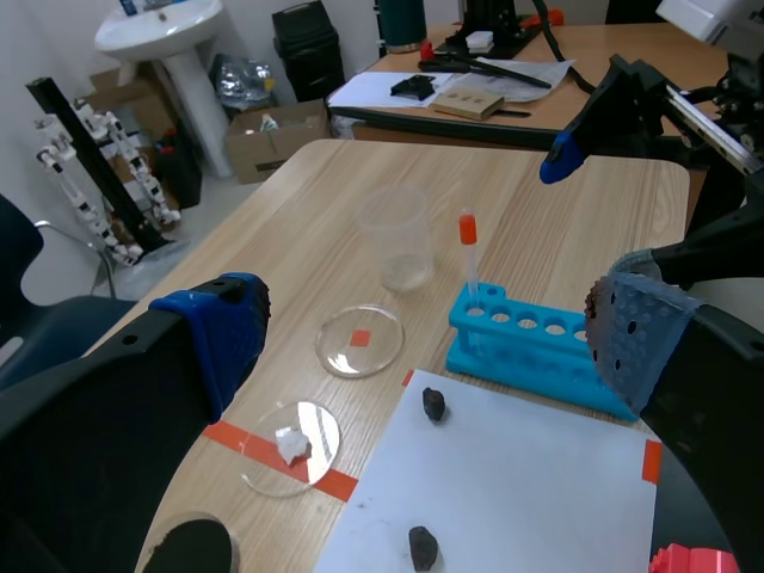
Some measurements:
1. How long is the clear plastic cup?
11.4 cm
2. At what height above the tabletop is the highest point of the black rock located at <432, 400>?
2.1 cm
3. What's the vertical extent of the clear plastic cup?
9.4 cm
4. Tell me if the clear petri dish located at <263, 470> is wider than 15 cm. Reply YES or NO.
NO
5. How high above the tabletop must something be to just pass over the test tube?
15.5 cm
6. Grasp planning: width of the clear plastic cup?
6.5 cm
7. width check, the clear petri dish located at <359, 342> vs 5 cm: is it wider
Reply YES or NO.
YES
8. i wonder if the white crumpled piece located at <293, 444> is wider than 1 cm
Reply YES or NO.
YES
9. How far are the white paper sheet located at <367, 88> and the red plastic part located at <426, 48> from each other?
15.7 cm
